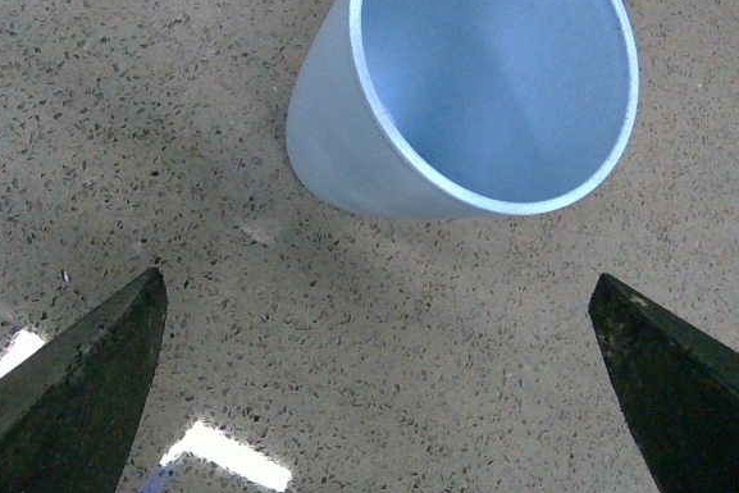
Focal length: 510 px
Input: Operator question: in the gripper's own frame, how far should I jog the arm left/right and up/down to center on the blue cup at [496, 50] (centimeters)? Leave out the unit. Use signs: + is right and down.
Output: [4.6, -2.8]
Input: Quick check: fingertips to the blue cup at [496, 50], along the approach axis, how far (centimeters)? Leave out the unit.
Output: 8.9
